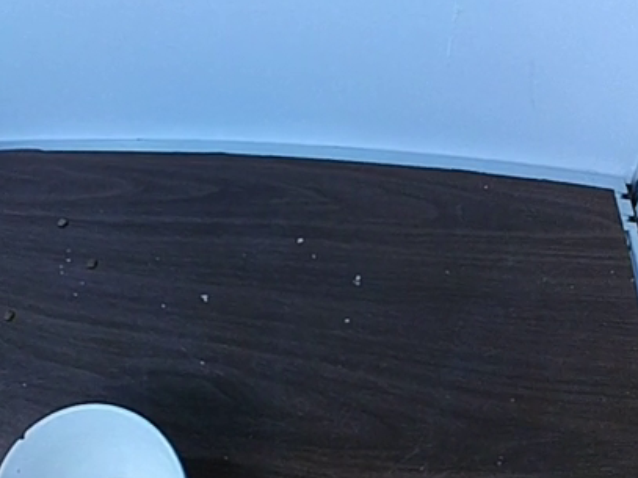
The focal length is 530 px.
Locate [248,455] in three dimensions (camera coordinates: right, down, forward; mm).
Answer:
(-44, 131, 304)

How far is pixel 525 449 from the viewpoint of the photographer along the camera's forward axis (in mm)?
292

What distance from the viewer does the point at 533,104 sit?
427 millimetres

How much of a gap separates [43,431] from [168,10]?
35.2 centimetres

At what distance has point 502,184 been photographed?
44.3 cm

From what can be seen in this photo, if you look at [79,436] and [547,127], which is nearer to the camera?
[79,436]

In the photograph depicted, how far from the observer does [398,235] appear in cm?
41.2

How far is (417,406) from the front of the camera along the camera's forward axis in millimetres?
317

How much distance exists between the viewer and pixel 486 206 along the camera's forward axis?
42.8cm

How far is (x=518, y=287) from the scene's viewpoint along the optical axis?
371 millimetres

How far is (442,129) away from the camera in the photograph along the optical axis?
0.464 m

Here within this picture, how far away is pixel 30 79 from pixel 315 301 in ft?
1.312

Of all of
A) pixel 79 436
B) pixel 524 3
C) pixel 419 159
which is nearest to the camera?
pixel 79 436

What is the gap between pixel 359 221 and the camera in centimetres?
42.5

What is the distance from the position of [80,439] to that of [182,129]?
0.338 meters

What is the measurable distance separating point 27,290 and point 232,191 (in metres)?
0.198

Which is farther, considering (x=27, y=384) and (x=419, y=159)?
(x=419, y=159)

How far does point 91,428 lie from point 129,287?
151 millimetres

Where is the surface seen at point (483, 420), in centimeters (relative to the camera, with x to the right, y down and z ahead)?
(10.2, 11.2, 30.7)

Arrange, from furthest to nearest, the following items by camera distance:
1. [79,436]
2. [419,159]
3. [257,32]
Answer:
[419,159], [257,32], [79,436]

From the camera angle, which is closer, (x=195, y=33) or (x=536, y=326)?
(x=536, y=326)

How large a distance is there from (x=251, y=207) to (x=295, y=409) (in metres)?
0.184

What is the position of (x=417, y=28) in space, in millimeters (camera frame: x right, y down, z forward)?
(78, -170, 402)
